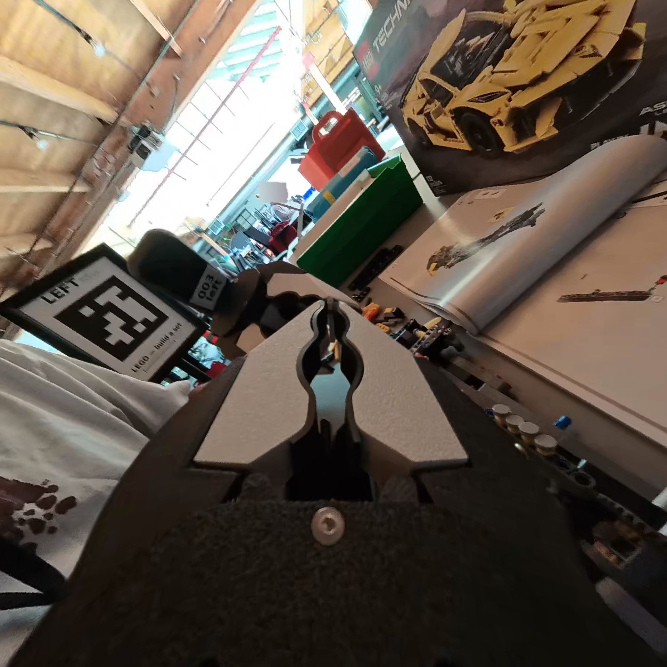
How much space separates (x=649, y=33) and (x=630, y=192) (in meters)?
0.099

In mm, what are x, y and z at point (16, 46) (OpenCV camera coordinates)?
(-2889, -2617, 2547)

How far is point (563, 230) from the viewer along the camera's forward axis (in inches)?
8.61

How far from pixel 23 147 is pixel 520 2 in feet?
17.292

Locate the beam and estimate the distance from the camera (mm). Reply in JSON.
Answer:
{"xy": [330, 323], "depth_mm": 136}

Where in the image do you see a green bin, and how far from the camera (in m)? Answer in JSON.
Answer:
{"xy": [361, 231], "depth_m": 0.558}

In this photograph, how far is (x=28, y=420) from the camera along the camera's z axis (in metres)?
0.313

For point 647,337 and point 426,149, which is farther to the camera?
point 426,149

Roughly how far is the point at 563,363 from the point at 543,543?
0.543 feet

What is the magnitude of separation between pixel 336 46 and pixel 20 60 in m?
4.545

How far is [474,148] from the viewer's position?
37.5 centimetres

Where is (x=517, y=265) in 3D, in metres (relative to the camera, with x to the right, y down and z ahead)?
(0.149, -0.055, 0.227)

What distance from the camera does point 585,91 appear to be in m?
0.239

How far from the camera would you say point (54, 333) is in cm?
56.8

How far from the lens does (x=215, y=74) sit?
4.637 m

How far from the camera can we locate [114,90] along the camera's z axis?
146.35 inches

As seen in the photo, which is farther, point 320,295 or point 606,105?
point 606,105

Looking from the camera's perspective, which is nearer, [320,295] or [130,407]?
[320,295]

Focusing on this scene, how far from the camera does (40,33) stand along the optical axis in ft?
8.614
